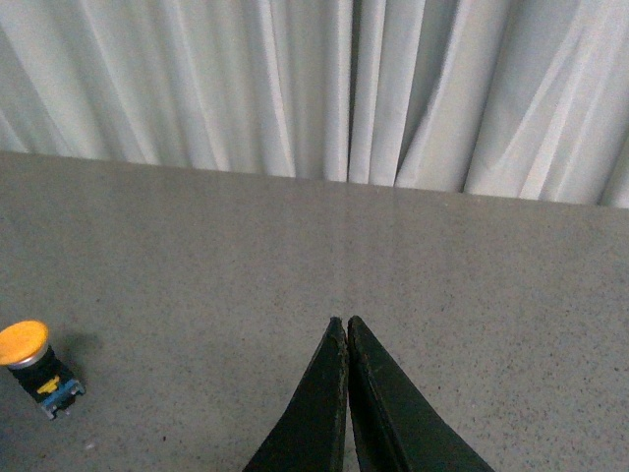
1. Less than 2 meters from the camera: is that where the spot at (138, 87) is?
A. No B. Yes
B
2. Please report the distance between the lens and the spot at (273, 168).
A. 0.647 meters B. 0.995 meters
A
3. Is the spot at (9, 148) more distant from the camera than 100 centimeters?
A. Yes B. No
B
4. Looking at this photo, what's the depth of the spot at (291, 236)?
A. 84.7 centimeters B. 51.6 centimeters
B
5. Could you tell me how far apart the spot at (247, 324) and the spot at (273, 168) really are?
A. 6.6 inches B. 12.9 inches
B
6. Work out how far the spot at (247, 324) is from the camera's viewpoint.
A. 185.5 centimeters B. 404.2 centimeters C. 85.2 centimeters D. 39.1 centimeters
D
